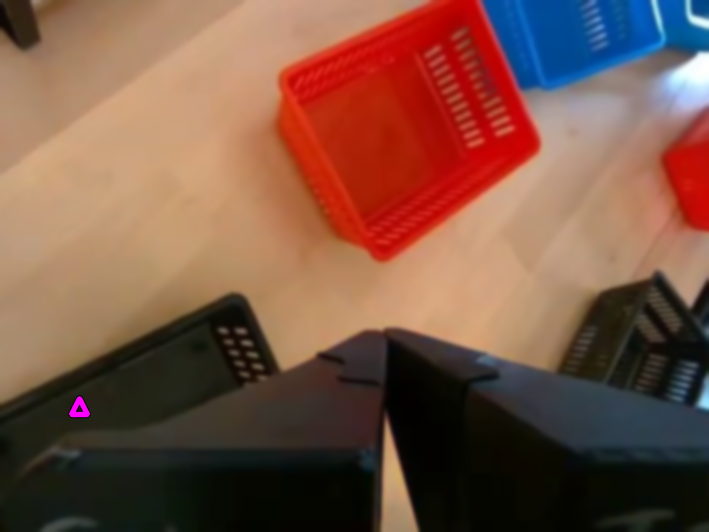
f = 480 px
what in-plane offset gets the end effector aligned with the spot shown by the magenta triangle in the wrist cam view left: 146 mm and down: 99 mm
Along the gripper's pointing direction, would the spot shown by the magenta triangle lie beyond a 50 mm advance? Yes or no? yes
